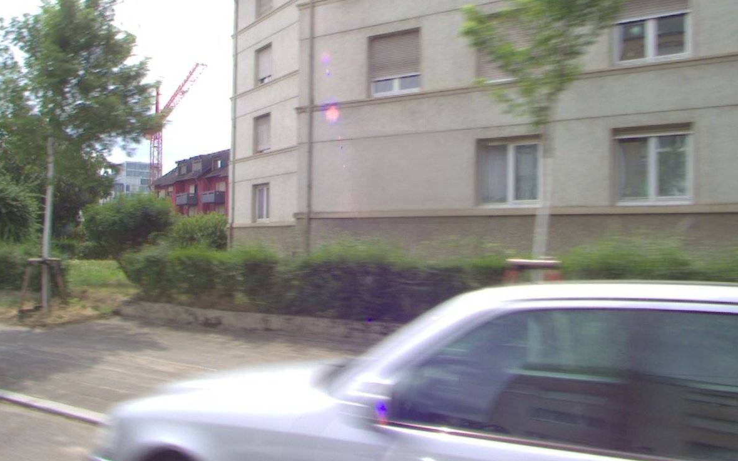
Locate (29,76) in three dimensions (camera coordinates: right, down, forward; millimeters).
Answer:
(-6450, -2811, 11414)

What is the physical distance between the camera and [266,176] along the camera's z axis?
1064 inches

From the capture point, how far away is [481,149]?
51.2ft

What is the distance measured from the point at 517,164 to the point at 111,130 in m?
9.51

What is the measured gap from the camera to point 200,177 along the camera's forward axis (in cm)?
7795

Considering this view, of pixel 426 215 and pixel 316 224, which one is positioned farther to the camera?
pixel 316 224

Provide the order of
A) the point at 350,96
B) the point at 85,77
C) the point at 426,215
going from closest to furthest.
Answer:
the point at 85,77, the point at 426,215, the point at 350,96

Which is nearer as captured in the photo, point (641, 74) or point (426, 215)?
point (641, 74)

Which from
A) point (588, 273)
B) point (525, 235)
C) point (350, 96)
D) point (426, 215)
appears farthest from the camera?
point (350, 96)

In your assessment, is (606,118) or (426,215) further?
(426,215)

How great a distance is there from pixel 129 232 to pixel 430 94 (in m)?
8.32

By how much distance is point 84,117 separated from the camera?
37.4ft

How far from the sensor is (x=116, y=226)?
14.7 metres

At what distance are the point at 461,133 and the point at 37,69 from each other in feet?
32.0

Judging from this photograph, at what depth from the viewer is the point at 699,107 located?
43.0 ft

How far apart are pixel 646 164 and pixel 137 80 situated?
11.1 metres

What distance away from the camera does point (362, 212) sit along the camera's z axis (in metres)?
17.1

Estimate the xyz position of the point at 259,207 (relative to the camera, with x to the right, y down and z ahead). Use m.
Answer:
(-5.05, -1.00, 28.07)

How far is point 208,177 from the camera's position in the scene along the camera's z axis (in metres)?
77.5

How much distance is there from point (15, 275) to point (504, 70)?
11.6 m

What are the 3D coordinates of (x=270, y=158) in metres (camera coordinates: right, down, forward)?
(-4.32, -3.05, 26.80)

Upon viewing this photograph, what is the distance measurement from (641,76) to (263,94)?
58.2ft

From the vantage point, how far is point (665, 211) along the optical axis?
13327mm
